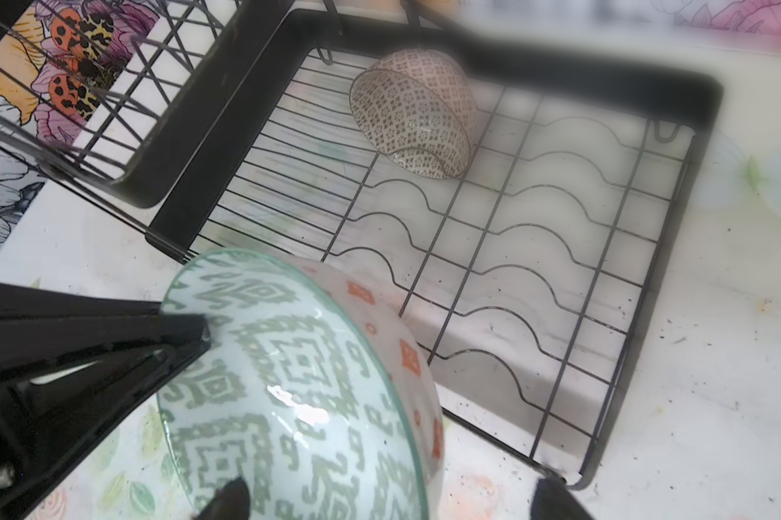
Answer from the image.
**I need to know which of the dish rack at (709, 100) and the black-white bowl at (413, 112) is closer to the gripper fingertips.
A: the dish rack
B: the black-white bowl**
B: the black-white bowl

